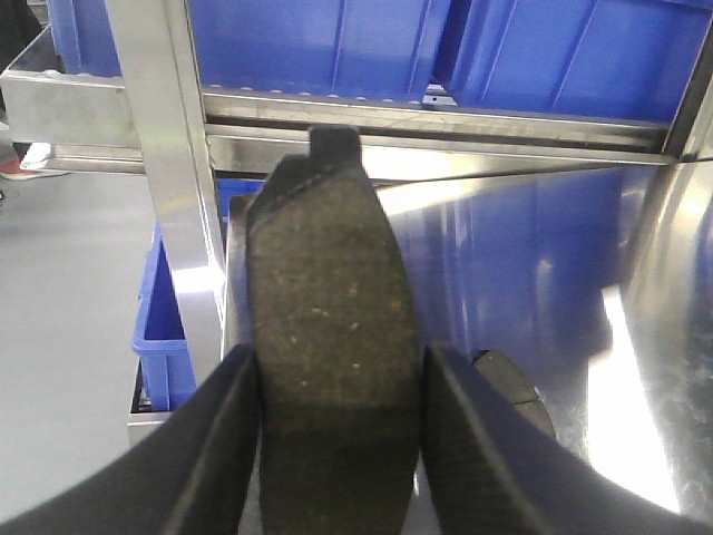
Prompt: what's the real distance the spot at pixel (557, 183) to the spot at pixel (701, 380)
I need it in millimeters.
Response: roughly 289 mm

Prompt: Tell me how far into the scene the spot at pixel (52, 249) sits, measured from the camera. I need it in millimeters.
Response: roughly 1802 mm

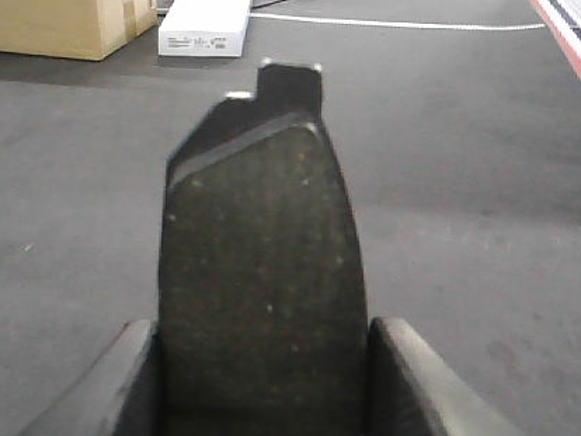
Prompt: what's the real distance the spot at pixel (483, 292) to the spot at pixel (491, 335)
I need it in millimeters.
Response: roughly 57 mm

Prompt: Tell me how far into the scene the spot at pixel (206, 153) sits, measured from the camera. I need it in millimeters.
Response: roughly 119 mm

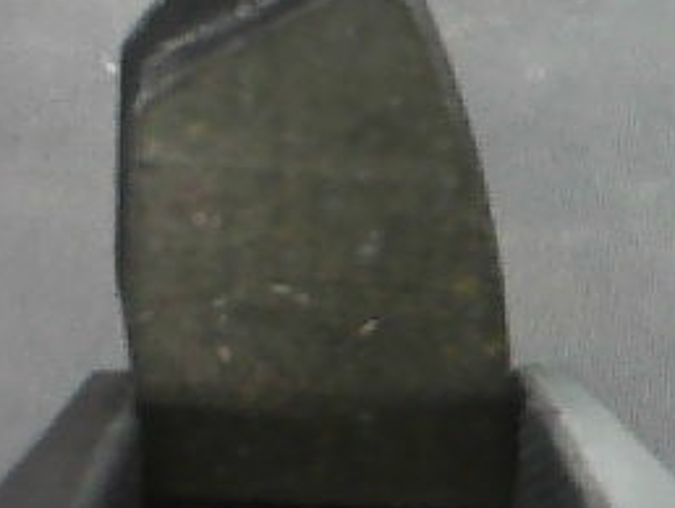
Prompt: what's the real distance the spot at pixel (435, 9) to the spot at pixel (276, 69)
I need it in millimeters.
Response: roughly 392 mm

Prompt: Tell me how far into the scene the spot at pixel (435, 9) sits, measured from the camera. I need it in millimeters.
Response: roughly 496 mm

